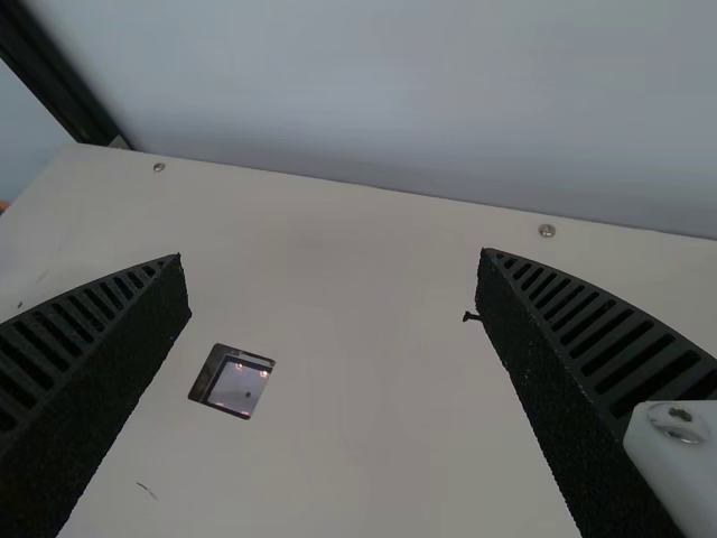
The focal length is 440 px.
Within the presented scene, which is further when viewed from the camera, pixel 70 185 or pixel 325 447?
pixel 70 185

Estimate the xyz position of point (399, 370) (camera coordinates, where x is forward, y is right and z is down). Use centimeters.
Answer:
(34.4, 3.1, 7.9)

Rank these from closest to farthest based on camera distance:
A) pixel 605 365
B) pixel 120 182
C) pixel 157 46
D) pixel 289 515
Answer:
1. pixel 605 365
2. pixel 289 515
3. pixel 157 46
4. pixel 120 182

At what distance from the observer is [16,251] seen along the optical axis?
1.611ft

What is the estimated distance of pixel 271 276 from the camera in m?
0.41

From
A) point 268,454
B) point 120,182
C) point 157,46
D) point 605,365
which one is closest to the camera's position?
point 605,365

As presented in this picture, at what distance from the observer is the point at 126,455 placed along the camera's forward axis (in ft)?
1.13

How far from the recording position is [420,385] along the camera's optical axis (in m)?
0.34

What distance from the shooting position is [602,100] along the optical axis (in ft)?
1.16

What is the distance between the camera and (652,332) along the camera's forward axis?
0.256 ft

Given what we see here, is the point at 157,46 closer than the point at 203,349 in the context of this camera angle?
No

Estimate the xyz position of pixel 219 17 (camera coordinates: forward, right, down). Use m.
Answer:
(0.409, -0.132, -0.236)

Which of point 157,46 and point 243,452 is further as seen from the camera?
point 157,46

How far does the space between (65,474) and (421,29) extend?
376 mm

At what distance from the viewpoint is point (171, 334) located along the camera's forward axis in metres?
0.11

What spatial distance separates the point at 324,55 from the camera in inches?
15.93

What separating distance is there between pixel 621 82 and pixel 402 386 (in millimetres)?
289

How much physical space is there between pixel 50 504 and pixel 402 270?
33.5cm

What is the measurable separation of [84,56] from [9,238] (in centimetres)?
23.1

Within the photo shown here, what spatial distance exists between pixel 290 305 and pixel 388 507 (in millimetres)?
180

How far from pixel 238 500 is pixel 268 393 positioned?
0.256ft

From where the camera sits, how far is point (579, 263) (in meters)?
0.36

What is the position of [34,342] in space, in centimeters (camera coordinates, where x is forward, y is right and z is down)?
(8.1, -6.0, 1.4)
